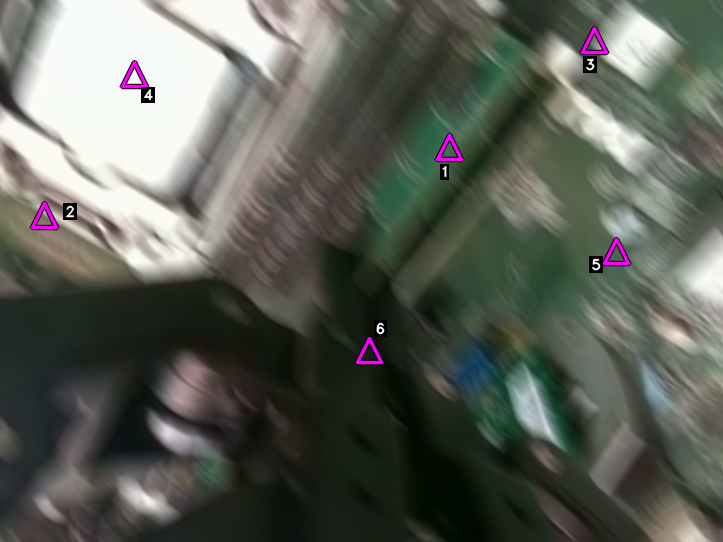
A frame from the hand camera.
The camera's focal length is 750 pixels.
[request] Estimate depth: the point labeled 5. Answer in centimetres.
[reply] 19.7 cm
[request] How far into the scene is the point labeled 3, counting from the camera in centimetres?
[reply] 17.6 cm
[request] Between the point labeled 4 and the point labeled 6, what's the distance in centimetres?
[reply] 9.2 cm
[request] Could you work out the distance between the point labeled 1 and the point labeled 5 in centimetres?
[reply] 6.3 cm
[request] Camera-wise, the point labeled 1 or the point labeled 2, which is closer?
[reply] the point labeled 1
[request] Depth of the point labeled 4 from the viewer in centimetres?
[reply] 17.4 cm
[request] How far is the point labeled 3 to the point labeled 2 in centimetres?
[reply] 14.3 cm
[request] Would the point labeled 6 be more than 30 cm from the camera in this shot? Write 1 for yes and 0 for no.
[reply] 0
